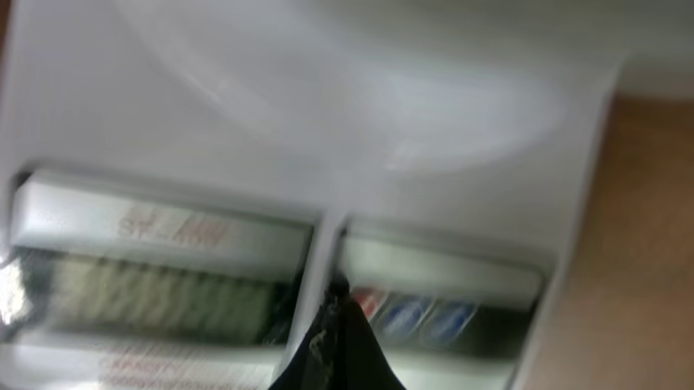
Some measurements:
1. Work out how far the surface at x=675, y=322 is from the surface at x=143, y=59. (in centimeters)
22.2
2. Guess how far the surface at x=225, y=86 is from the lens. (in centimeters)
9.6
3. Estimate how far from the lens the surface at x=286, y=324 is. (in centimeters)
9.8
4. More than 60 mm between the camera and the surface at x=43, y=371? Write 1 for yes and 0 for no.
1
